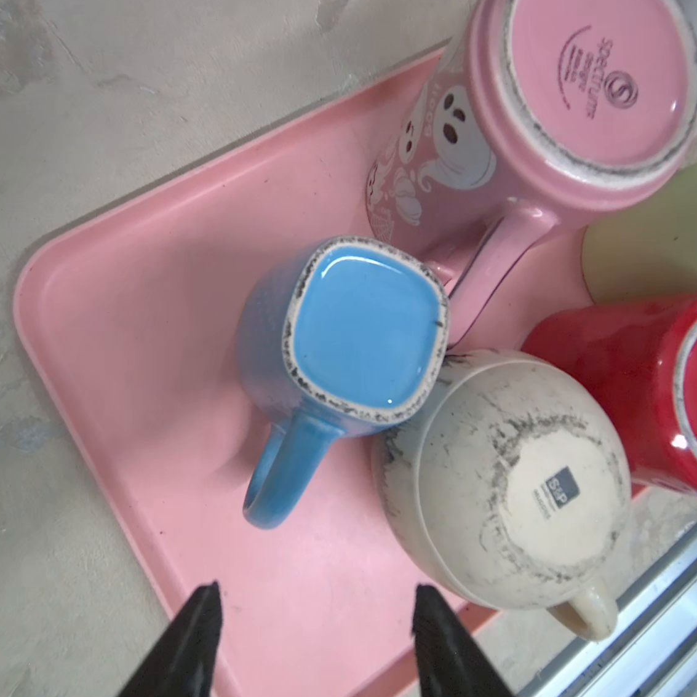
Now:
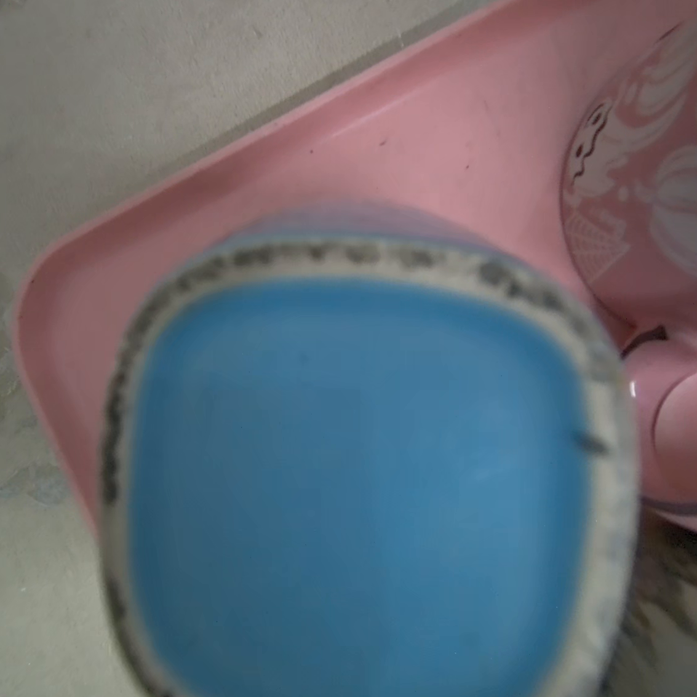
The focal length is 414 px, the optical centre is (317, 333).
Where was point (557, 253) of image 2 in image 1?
[370, 238]
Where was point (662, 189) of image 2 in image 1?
[397, 189]
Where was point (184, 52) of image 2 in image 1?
[136, 128]
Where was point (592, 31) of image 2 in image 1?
[369, 126]
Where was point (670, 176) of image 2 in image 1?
[397, 182]
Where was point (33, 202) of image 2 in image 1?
[21, 222]
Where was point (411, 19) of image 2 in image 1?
[275, 116]
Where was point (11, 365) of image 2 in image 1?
out of view
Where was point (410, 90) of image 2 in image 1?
[278, 152]
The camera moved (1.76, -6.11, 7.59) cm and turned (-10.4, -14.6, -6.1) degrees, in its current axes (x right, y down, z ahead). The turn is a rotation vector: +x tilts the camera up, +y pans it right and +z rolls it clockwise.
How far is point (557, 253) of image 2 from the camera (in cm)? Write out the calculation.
Match in image 1: (370, 238)
Lens distortion: small
Corrected for the turn = (370, 238) rotated by (10.4, 14.6, 6.1) degrees = (507, 157)
Disparity in y = 157 − 253 = -96 px
Pixels from centre = 157 − 333 = -176 px
Depth = (focal length × move down − pixels from centre × move ahead) / disparity = (414 × (-6.11) − (-176) × 7.59) / (-96) = (-2529.54 − (-1335.84)) / (-96) = -1193.7 / (-96) = 12.4 cm
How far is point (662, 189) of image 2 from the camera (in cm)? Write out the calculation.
Match in image 1: (397, 189)
Lens distortion: small, but non-square pixels can throw off triangulation
Depth by eye ≈ 9.0 cm
